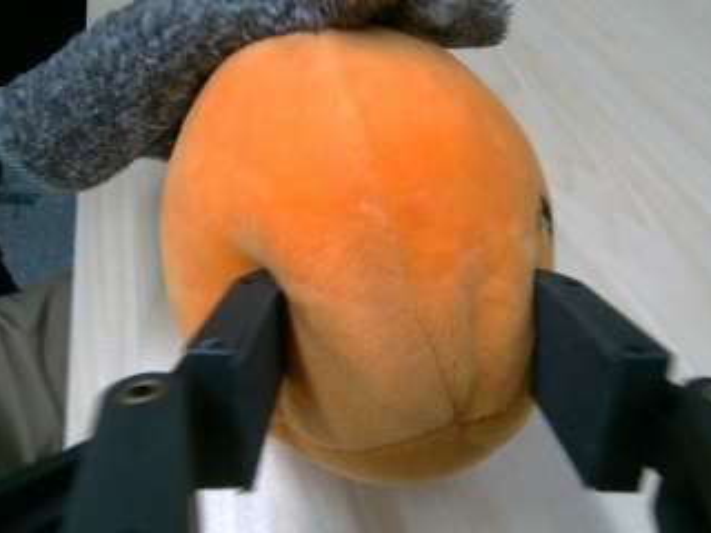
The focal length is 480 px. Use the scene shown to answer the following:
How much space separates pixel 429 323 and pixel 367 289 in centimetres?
1.2

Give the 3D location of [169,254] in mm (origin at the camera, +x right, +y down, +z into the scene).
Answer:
(-47, -3, 121)

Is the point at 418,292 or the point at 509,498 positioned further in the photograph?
the point at 509,498

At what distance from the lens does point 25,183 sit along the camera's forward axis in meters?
1.232

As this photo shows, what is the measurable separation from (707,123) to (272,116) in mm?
281

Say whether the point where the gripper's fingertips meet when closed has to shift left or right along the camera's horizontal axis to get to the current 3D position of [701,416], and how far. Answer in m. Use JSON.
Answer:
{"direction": "right", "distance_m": 0.035}

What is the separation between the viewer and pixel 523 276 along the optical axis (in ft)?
0.309

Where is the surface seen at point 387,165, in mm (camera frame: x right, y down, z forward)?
(6, -18, 87)

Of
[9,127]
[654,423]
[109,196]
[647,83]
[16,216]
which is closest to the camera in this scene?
[654,423]

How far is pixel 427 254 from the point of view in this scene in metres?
0.087

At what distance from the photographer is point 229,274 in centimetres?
10.4

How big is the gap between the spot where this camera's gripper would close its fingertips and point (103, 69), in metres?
0.108

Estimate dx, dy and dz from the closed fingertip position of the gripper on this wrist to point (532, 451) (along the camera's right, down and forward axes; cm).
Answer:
(5.2, 5.8, 5.4)

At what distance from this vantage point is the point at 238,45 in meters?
0.112

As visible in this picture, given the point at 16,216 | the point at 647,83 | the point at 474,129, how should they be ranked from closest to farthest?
the point at 474,129
the point at 647,83
the point at 16,216

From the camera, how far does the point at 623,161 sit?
0.827 ft

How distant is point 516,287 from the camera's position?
0.093 meters

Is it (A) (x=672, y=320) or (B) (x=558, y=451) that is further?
(A) (x=672, y=320)

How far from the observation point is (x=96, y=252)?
8.86 inches

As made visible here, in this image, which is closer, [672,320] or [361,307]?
[361,307]

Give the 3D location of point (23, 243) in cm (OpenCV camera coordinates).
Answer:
(-77.2, -5.4, 111.5)

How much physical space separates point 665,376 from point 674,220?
0.194 m

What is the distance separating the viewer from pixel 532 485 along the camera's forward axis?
6.29 inches

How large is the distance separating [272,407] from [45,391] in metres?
0.253

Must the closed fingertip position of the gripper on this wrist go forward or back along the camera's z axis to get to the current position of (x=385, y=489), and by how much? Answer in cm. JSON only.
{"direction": "forward", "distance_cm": 4.8}
